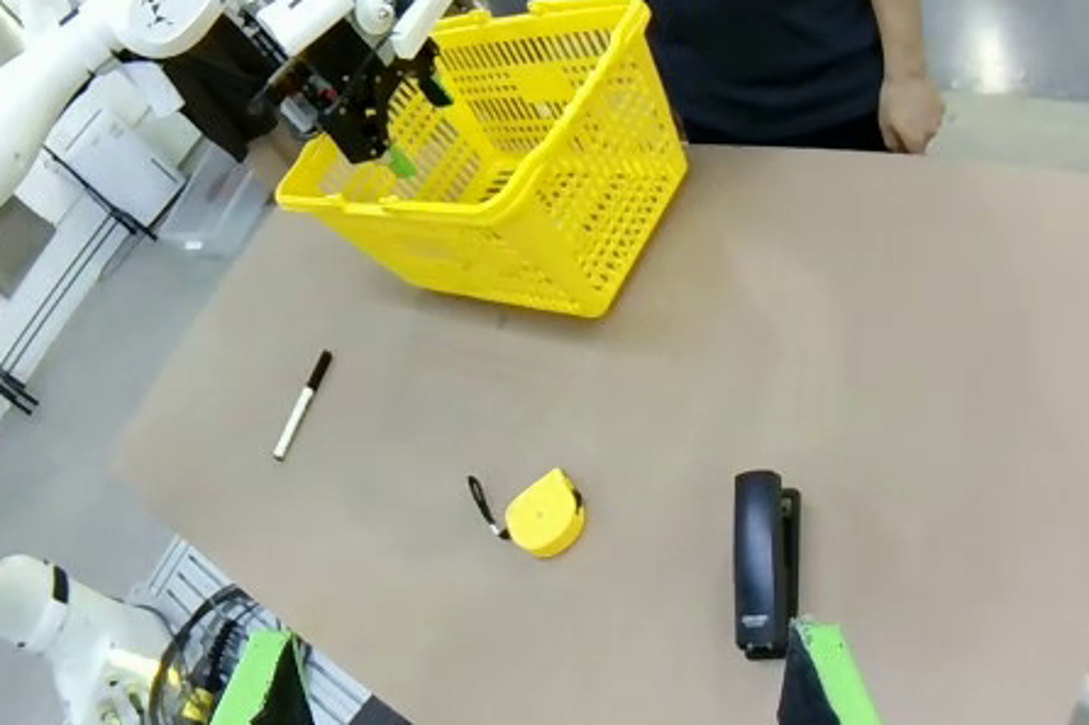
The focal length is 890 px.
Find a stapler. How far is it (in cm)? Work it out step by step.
Location: (767, 506)
Endpoints: (767, 472), (767, 657)
Size in pixels = 657 − 472 = 185 px
Actual size ≈ 11.8 cm
Depth = focal length × actual size / size in pixels = 890 × 11.8 / 185 = 56.8 cm
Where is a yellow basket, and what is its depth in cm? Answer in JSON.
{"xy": [550, 172], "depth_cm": 65.9}
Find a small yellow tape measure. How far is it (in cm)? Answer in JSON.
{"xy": [545, 518], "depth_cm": 66.8}
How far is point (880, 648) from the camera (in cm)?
49.8
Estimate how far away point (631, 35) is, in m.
0.678
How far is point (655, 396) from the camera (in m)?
0.708
